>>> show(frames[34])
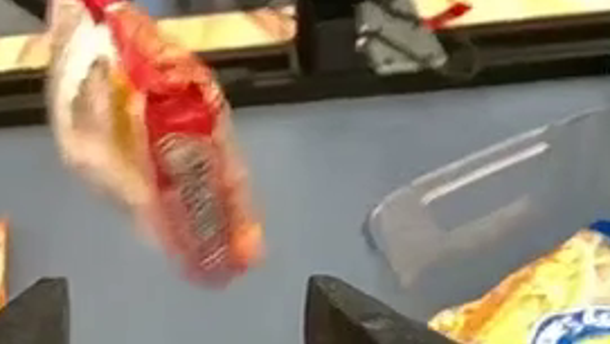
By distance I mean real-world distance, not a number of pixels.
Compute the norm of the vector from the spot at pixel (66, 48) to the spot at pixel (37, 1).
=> Close to 0.040 m.
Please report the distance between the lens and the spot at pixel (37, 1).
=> Depth: 0.254 m.
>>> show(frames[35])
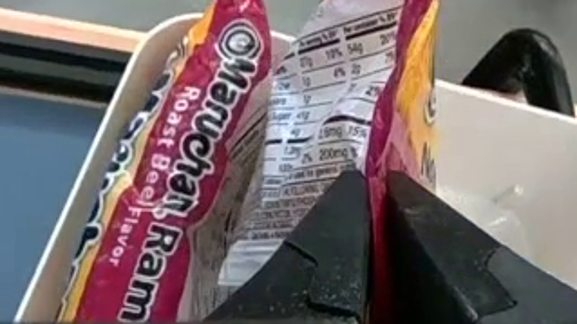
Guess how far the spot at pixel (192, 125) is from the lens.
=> Estimated at 0.163 m.
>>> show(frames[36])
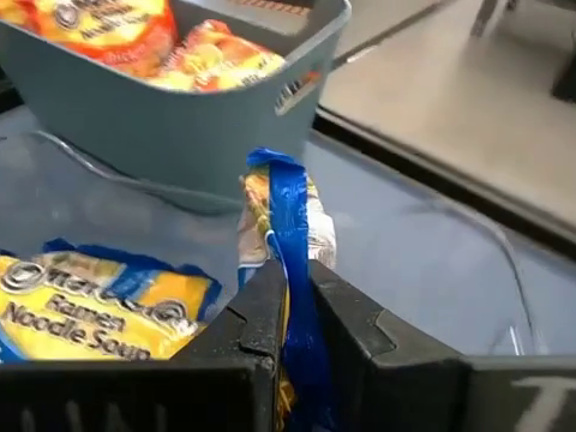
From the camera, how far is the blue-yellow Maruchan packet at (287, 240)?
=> Approximately 0.112 m.
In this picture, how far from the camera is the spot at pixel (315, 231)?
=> Estimated at 0.122 m.
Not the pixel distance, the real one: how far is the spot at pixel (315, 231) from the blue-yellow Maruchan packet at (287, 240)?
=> They're about 0.014 m apart.
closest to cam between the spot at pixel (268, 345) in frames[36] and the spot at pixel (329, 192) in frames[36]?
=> Closer: the spot at pixel (268, 345) in frames[36]
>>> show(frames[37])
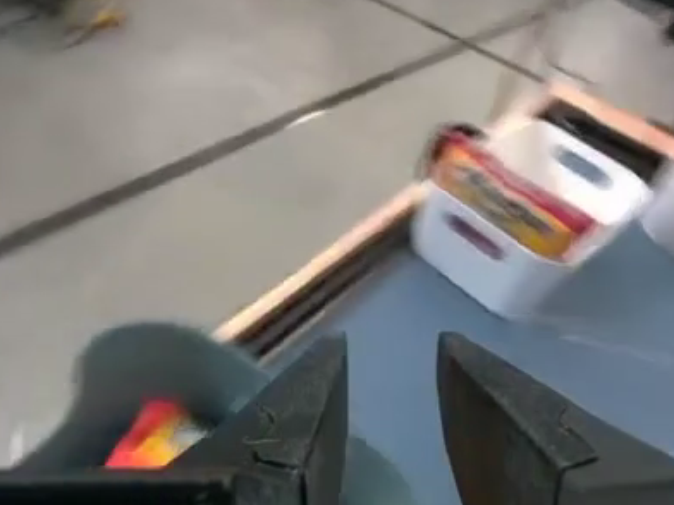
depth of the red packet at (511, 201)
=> The camera is 0.424 m from the red packet at (511, 201).
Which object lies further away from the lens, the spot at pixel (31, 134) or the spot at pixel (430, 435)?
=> That would be the spot at pixel (31, 134).
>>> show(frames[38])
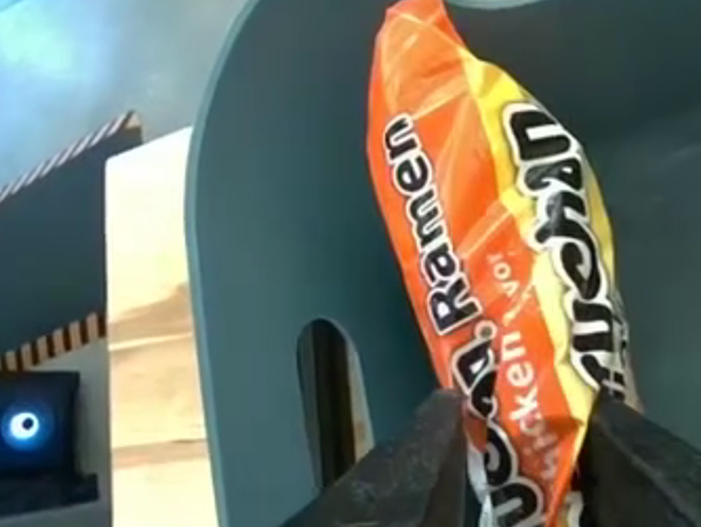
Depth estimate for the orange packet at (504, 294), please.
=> Estimated at 0.100 m.
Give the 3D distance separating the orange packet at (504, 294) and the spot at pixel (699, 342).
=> My estimate is 0.116 m.
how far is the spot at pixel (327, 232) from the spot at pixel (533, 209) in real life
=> That's roughly 0.063 m.
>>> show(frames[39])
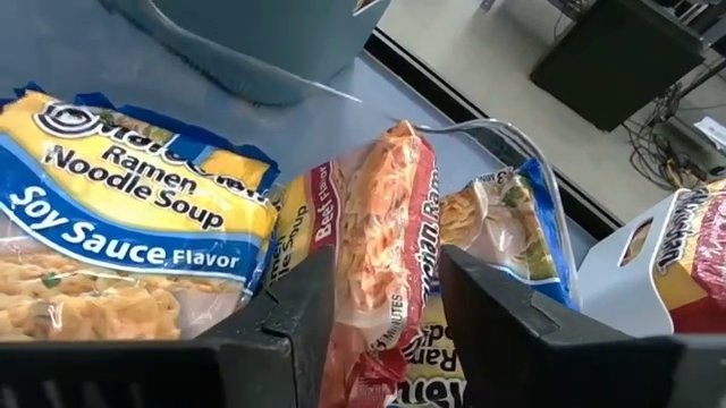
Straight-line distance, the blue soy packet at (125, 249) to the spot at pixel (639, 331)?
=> That's roughly 0.266 m.
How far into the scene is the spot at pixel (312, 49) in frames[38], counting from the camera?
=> The camera is 0.145 m from the spot at pixel (312, 49) in frames[38].
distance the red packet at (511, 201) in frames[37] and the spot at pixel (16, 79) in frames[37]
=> 2.235 m
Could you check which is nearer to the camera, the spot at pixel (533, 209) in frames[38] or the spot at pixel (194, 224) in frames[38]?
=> The spot at pixel (533, 209) in frames[38], I think.
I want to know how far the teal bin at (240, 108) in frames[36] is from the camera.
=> Looks like 0.217 m.
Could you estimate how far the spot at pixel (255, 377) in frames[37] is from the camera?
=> About 0.266 m from the camera.
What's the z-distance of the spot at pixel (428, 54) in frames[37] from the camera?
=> Around 2.824 m.
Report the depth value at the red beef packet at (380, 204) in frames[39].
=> Roughly 0.145 m.
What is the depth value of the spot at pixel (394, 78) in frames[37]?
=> It's 2.580 m away.
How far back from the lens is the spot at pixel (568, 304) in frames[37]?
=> The depth is 0.495 m.
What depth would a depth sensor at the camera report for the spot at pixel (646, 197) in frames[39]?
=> Around 1.990 m.
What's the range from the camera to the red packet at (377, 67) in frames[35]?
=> About 0.117 m.
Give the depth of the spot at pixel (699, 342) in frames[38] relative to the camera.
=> Depth: 0.185 m.
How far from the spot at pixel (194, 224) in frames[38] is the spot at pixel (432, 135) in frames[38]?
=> I get 0.053 m.
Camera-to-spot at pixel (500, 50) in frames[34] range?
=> Looks like 0.635 m.
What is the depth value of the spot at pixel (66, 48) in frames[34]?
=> Around 0.227 m.
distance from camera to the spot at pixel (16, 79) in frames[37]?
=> I'd estimate 2.104 m.
